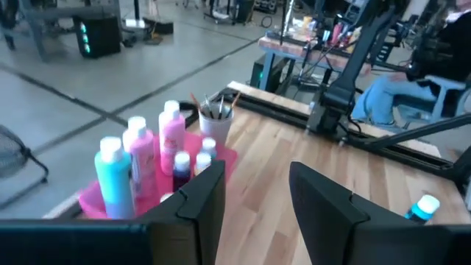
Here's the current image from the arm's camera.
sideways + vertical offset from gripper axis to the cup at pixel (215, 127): 2.4 inches to the left and 4.6 inches down
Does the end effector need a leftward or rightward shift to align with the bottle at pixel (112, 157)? left
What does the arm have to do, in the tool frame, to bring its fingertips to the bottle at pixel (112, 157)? 7.4 inches to the left, 3.6 inches down and 8.1 inches forward
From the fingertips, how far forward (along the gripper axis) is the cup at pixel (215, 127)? roughly 16.5 inches
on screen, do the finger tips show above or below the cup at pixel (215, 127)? below
